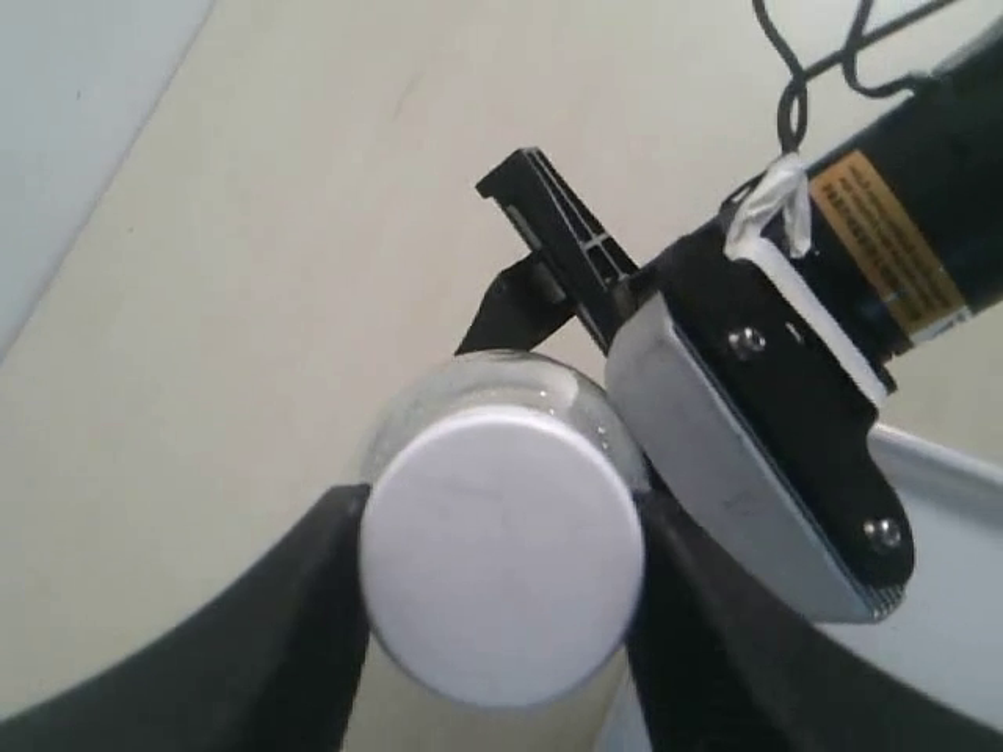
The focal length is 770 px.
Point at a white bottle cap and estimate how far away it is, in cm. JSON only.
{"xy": [502, 553], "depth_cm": 9.6}
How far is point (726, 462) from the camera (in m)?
0.16
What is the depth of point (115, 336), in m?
0.39
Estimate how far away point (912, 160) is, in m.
0.19
